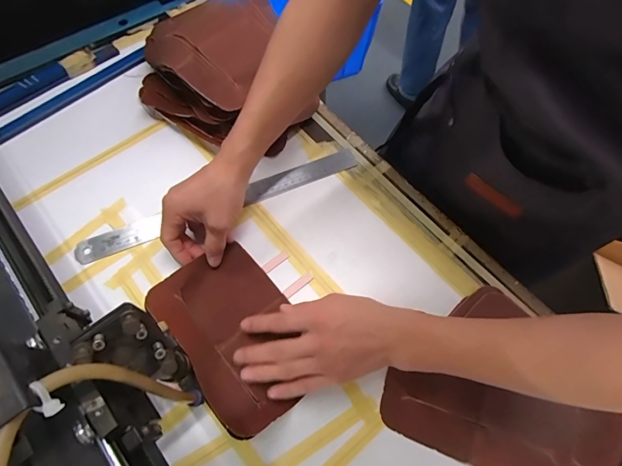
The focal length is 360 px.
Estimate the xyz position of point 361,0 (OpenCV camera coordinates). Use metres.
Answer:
(0.049, -0.228, 0.354)

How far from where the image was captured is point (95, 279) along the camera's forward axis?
42.3 centimetres

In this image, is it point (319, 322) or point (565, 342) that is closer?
point (565, 342)

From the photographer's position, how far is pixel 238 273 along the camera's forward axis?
43.3cm

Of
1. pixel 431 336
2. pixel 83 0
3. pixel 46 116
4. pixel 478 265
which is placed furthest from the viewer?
pixel 83 0

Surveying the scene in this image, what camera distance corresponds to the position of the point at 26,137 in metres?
0.498

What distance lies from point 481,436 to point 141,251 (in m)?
0.427

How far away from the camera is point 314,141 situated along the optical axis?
521 millimetres

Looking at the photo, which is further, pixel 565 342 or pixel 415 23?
pixel 415 23

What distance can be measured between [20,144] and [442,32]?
1215mm

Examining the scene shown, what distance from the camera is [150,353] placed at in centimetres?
24.6

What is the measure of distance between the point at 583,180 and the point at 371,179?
0.773ft

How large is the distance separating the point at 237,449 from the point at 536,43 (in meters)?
0.448

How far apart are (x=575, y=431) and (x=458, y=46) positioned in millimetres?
1234

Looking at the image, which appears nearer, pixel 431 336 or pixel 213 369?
pixel 431 336

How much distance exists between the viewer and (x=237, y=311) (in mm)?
418

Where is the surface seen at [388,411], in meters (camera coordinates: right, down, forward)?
(0.081, 0.188, 0.380)

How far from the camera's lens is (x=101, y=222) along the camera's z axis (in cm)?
44.9

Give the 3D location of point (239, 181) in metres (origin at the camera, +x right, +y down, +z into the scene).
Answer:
(-0.078, -0.056, 0.394)

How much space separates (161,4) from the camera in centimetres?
62.0

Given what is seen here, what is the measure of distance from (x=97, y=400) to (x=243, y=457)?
194 millimetres

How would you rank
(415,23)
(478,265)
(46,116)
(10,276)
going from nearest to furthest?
(10,276)
(478,265)
(46,116)
(415,23)

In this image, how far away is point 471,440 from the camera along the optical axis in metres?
0.366
